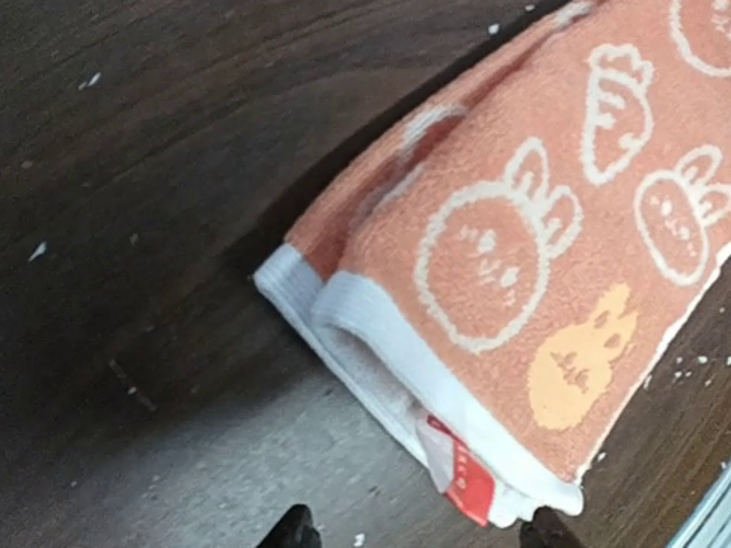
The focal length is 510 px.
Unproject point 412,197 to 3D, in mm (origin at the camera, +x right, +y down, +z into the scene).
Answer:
(13, -21, 136)

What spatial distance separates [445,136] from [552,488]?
0.121 m

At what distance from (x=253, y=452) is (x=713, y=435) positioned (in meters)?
0.244

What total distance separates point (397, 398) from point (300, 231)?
5.5 centimetres

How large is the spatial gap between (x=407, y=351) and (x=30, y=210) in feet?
0.359

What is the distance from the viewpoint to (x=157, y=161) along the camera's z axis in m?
0.127

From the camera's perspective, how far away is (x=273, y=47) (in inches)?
5.34

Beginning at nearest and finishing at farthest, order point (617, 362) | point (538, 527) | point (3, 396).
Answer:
point (538, 527) → point (3, 396) → point (617, 362)

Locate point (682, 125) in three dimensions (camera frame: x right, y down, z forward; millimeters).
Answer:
(124, -59, 168)

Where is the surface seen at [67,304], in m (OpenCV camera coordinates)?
(-0.081, 0.008, 0.121)

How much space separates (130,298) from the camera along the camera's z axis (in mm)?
127

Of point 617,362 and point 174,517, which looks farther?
point 617,362

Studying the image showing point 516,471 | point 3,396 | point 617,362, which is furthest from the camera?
point 617,362

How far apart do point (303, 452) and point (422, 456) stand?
0.037 metres

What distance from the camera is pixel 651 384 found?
20.0 centimetres

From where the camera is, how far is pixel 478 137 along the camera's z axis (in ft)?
0.466

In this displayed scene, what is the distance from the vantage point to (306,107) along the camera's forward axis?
140mm

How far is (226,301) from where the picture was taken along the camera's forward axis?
0.136 meters

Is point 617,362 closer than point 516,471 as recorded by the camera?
No

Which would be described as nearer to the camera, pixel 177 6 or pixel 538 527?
pixel 538 527

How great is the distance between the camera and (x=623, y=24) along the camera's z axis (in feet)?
0.513

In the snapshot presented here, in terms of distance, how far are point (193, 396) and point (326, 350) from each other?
40mm

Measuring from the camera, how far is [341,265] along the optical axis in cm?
13.4
